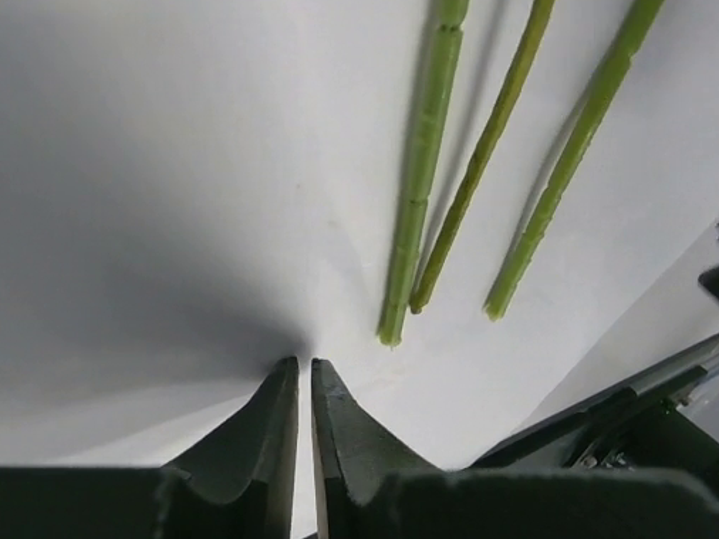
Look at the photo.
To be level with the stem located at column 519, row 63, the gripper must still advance 26 mm.
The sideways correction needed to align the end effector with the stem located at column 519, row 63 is 44 mm right.
